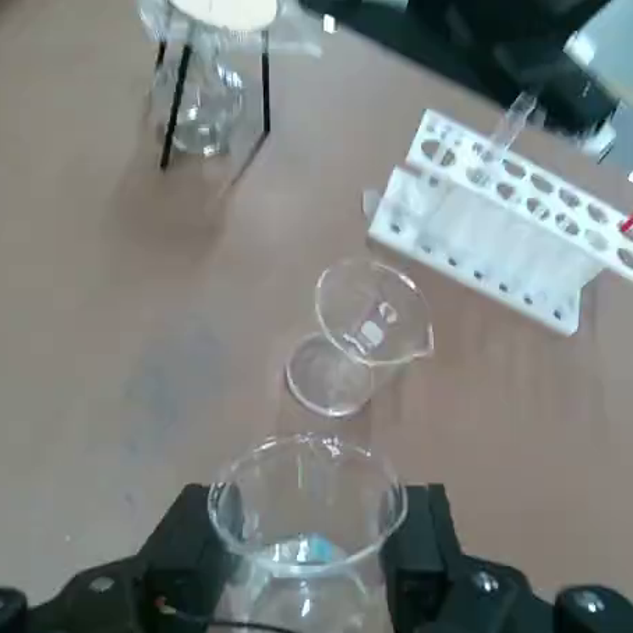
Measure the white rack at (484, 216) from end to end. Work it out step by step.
True size ≈ 22.1 cm
Endpoints: (394, 170), (598, 272)
Size in the image = √((598 − 394)² + (272 − 170)²) = 228 px
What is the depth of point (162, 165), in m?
0.457
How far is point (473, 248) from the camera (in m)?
0.508
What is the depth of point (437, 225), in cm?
49.9
